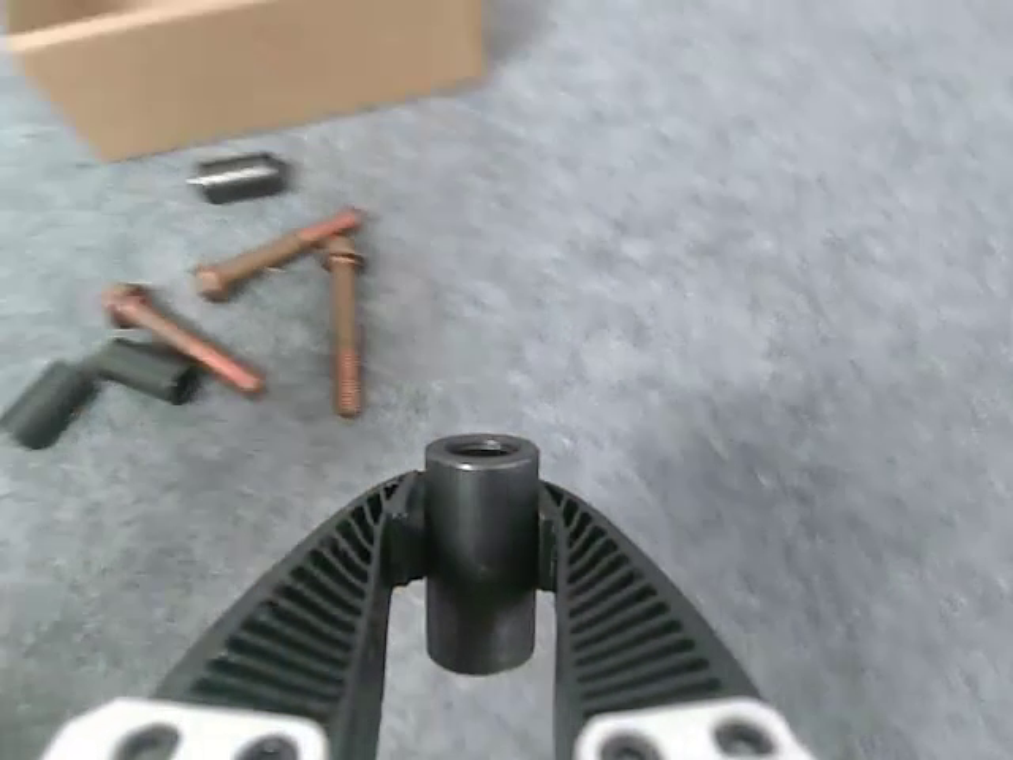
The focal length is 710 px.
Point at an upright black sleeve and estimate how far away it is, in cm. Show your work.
Location: (480, 592)
Opposite edges: (424, 554), (538, 554)
Apparent size = 538 − 424 = 114 px
Actual size ≈ 1.9 cm
Depth = focal length × actual size ÷ apparent size = 710 × 1.9 ÷ 114 = 11.8 cm
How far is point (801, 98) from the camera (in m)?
0.335
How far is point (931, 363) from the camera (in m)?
0.285
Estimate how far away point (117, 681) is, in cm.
25.0
